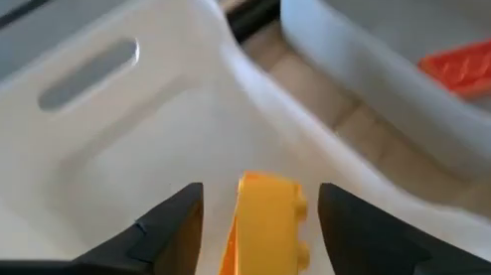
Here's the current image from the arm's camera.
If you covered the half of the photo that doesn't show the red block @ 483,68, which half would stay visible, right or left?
right
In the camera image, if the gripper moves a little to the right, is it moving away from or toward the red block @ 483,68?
toward
